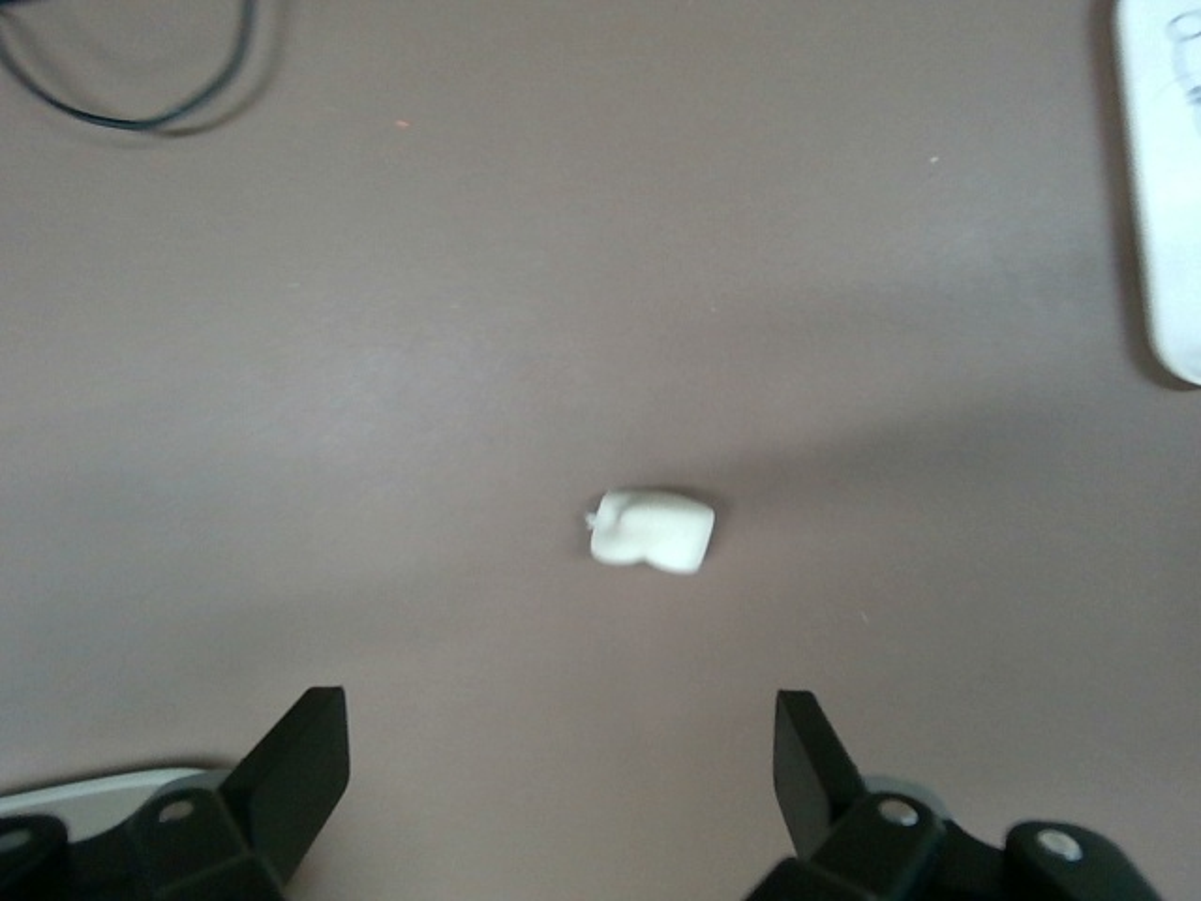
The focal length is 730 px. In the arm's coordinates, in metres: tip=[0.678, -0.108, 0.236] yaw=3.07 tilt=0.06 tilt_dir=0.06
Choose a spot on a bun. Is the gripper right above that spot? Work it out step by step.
Bun: pixel (652, 534)
Going straight down, the gripper lands at: (612, 531)
Error right in the picture ≈ 0.022 m
Error up in the picture ≈ -0.001 m
Picture right, in the arm's axes = (cos(yaw), sin(yaw)) = (cos(3.07), sin(3.07)) = (-0.997, 0.072)
Picture up, in the arm's axes = (-sin(yaw), cos(yaw)) = (-0.072, -0.997)
Move = error right × picture right + error up × picture up = 0.022 × (-0.997, 0.072) + (-0.001) × (-0.072, -0.997) = (-0.022, 0.003) m
Goal = tip + move = (0.678, -0.108) + (-0.022, 0.003) = (0.656, -0.105) m
Distance to move = √((-0.022)² + 0.003²) = 0.022 m
Lined up (within 0.02 m)? 0.022 ≥ 0.02, so no
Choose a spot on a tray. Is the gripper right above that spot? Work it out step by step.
Tray: pixel (1164, 207)
Going straight down, the gripper lands at: (612, 531)
Error right in the picture ≈ 0.282 m
Error up in the picture ≈ 0.165 m
Picture right, in the arm's axes = (cos(yaw), sin(yaw)) = (cos(3.07), sin(3.07)) = (-0.997, 0.072)
Picture up, in the arm's axes = (-sin(yaw), cos(yaw)) = (-0.072, -0.997)
Move = error right × picture right + error up × picture up = 0.282 × (-0.997, 0.072) + 0.165 × (-0.072, -0.997) = (-0.293, -0.144) m
Goal = tip + move = (0.678, -0.108) + (-0.293, -0.144) = (0.385, -0.252) m
Distance to move = √((-0.293)² + (-0.144)²) = 0.326 m
Lined up (within 0.02 m)? 0.326 ≥ 0.02, so no
